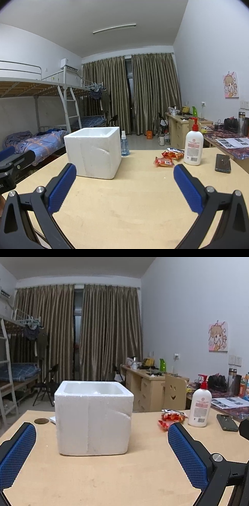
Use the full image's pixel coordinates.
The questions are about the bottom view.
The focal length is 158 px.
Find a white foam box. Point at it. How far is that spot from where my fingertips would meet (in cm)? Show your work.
Where the fingertips would meet: pixel (101, 418), depth ≈ 13.1 cm
White foam box: pixel (94, 419), depth ≈ 34.3 cm
Forward = object depth - fingertip depth = 34.3 - 13.1 = 21.2 cm
Right of the fingertips ≈ -1.6 cm
Down from the fingertips ≈ 6.0 cm
Distance = √(forward² + right² + down²) = √(21.2² + (-1.6)² + 6.0²) = 22.1 cm
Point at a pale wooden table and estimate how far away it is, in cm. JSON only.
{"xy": [100, 488], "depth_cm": 25.0}
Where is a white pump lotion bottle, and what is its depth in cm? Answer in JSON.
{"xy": [200, 408], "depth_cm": 48.8}
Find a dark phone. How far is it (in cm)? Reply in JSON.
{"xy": [227, 422], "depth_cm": 47.6}
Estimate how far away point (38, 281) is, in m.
3.397
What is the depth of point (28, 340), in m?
3.580
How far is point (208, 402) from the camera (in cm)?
47.6
